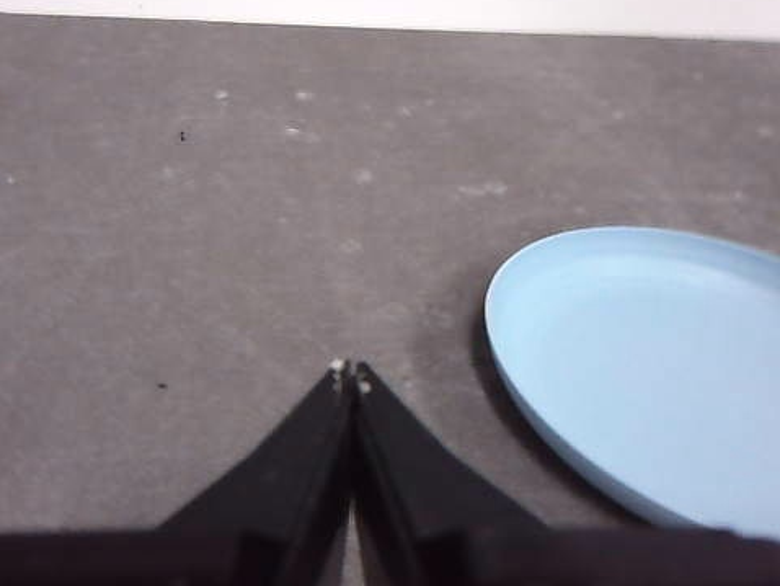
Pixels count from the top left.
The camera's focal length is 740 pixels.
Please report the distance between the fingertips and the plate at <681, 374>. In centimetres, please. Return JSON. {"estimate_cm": 26}
